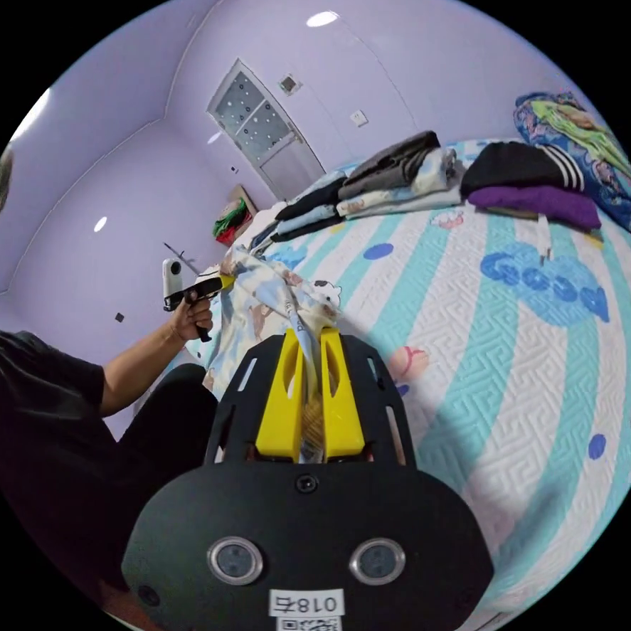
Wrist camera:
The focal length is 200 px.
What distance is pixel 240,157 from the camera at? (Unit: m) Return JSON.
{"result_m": 1.95}
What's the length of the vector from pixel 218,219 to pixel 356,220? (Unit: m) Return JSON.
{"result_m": 2.53}
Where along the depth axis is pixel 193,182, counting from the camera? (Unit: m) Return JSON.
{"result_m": 2.27}
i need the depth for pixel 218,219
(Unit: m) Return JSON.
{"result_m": 2.46}
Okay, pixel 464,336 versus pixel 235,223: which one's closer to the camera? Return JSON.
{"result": "pixel 464,336"}
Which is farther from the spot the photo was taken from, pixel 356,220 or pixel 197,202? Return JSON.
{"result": "pixel 197,202"}
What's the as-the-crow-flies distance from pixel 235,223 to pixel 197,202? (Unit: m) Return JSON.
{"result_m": 0.74}
